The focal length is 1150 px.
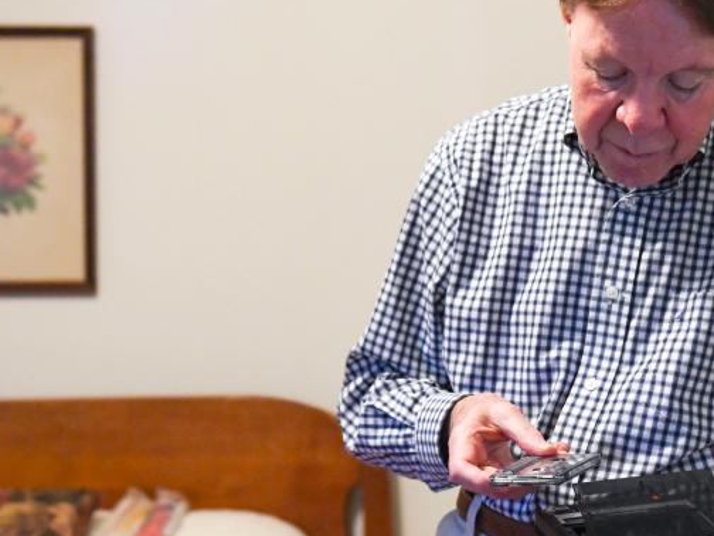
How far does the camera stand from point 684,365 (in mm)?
1056

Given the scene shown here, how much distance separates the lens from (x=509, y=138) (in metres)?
1.21

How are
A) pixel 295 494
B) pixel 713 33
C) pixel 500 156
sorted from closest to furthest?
pixel 713 33 → pixel 500 156 → pixel 295 494

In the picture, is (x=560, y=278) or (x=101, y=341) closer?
(x=560, y=278)

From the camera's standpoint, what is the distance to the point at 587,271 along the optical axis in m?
1.12

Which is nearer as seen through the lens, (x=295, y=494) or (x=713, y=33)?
(x=713, y=33)

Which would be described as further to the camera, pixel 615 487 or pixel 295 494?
pixel 295 494

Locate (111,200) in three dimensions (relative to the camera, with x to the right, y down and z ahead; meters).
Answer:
(-0.56, -0.15, 2.67)

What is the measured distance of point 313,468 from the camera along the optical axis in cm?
261

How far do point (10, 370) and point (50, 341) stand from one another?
0.11m

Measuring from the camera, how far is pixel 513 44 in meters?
2.61

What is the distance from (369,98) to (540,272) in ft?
5.12

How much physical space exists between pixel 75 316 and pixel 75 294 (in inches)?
2.1

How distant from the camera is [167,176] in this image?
2.67m

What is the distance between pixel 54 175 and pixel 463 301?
5.55 feet

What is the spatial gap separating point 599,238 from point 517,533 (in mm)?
298

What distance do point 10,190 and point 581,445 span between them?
1.90 m

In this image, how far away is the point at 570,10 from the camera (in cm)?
106

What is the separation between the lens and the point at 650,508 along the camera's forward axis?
0.98 metres

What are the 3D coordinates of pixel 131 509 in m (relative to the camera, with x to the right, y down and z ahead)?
(-0.48, 0.51, 2.47)

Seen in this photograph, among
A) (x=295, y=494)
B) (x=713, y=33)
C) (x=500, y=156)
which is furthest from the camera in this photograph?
(x=295, y=494)

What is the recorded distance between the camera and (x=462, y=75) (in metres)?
2.63

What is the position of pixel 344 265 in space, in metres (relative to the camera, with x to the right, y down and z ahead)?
(-0.03, 0.00, 2.66)
